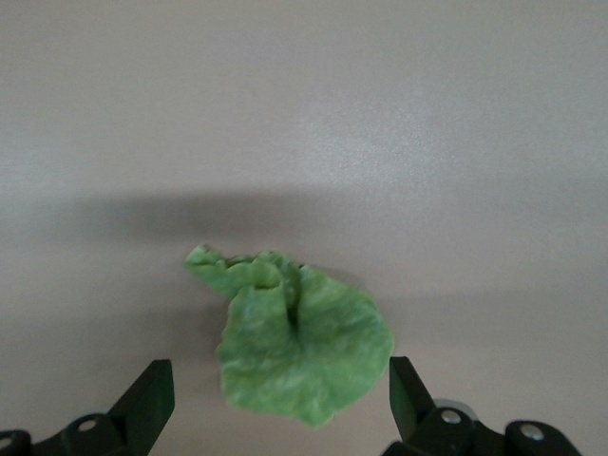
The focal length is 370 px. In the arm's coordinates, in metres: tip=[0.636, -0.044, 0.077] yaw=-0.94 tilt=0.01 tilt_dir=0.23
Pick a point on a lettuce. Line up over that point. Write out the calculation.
Lettuce: at (305, 347)
Spot straight below the gripper: (287, 312)
Offset right in the picture ≈ 0.011 m
Offset up in the picture ≈ -0.023 m
Picture right, in the arm's axes = (cos(yaw), sin(yaw)) = (cos(-0.94), sin(-0.94)) = (0.590, -0.808)
Picture up, in the arm's axes = (-sin(yaw), cos(yaw)) = (0.808, 0.590)
Move = offset right × picture right + offset up × picture up = 0.011 × (0.590, -0.808) + (-0.023) × (0.808, 0.590) = (-0.012, -0.022) m
New position = tip + move = (0.636, -0.044) + (-0.012, -0.022) = (0.624, -0.066) m
Distance to move = √((-0.012)² + (-0.022)²) = 0.025 m
Lined up before moving (within 0.02 m)? 0.025 ≥ 0.02, so no
